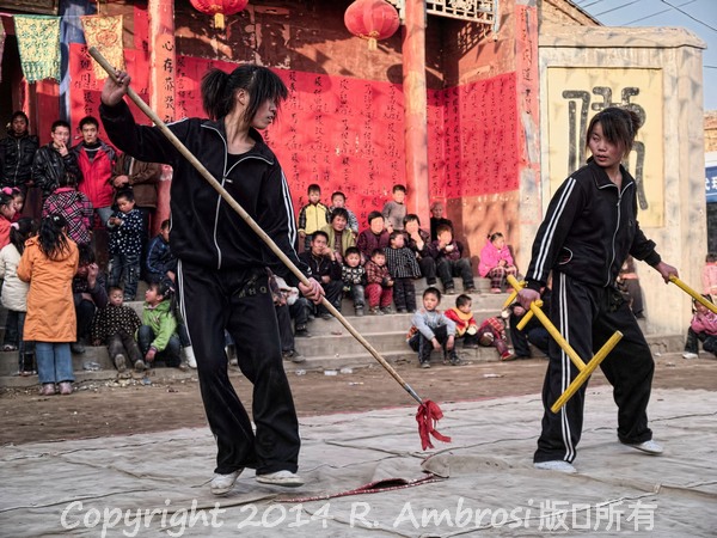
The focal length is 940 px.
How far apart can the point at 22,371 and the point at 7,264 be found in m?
1.06

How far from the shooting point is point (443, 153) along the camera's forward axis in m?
16.0

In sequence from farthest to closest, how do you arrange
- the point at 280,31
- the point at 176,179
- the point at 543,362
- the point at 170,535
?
the point at 280,31
the point at 543,362
the point at 176,179
the point at 170,535

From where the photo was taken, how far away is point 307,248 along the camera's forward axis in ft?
39.9

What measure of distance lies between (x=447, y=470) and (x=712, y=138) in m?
25.1

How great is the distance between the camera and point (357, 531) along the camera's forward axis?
3.22 metres

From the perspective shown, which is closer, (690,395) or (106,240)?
(690,395)

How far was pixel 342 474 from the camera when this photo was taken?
4355 millimetres

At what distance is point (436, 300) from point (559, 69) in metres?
5.18

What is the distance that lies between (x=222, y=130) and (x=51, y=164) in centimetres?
705

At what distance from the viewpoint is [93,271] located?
974 centimetres

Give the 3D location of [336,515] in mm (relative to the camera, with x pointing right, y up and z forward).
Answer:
(-81, -902, 3445)

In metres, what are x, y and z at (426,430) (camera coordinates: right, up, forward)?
(0.33, -0.78, 4.57)

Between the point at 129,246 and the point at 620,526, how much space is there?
8299mm

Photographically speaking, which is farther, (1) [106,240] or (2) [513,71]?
(2) [513,71]

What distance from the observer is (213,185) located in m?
3.97

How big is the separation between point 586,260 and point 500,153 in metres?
10.3

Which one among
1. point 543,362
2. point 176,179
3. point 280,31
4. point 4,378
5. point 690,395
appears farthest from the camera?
point 280,31

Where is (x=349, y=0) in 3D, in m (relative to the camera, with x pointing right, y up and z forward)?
(-0.14, 4.20, 14.77)

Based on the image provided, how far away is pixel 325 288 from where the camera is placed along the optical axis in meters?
11.8

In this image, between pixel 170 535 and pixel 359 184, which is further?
pixel 359 184

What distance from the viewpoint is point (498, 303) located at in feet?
44.1

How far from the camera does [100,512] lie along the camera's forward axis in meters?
3.57
